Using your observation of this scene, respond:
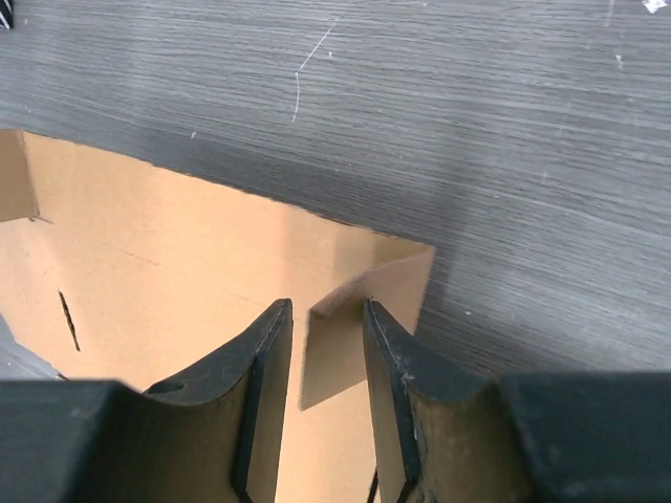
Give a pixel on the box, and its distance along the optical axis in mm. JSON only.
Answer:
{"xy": [157, 252], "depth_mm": 232}

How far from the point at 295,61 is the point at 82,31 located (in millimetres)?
194

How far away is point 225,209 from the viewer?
0.199 m

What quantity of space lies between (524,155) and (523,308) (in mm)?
78

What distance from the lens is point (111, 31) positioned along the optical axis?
0.305m

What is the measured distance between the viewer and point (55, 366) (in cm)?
35.5

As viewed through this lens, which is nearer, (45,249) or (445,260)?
(445,260)

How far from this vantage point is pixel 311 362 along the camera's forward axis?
0.145 meters

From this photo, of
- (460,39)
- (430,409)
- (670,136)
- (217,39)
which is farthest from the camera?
(217,39)

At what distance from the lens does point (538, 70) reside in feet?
0.647

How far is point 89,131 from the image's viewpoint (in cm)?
32.9

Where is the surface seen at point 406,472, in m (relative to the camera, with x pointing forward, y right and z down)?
(0.065, 0.012, 0.034)

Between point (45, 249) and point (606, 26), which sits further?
point (45, 249)

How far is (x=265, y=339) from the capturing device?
10.4 centimetres

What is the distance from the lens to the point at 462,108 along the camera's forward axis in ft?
0.701

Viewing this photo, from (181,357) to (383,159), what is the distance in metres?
0.176

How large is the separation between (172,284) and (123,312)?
0.207ft

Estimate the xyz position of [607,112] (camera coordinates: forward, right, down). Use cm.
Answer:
(18.8, 12.8, -6.6)
